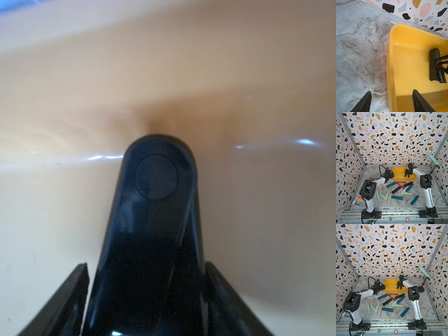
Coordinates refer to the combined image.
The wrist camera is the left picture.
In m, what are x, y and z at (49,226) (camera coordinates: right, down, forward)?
(-0.075, 0.034, 0.110)

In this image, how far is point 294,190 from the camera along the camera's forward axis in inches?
3.80

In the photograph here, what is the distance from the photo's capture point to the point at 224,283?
82mm

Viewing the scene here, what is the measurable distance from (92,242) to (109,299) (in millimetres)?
40

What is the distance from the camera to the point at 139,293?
0.07 meters

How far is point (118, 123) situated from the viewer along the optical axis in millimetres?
104

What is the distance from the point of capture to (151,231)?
77 millimetres

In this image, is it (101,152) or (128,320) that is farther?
(101,152)

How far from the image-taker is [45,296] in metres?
0.11

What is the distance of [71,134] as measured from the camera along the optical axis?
107 mm

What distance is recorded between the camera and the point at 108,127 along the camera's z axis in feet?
0.34

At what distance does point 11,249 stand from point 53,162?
63 mm

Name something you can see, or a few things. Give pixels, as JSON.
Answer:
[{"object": "black pruning pliers", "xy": [156, 174]}]

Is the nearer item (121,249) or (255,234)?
(121,249)

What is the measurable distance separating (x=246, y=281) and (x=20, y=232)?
13.6cm

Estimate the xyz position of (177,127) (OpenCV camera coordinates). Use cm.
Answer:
(0.4, -2.0, 10.1)

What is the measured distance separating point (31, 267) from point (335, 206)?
0.555 ft
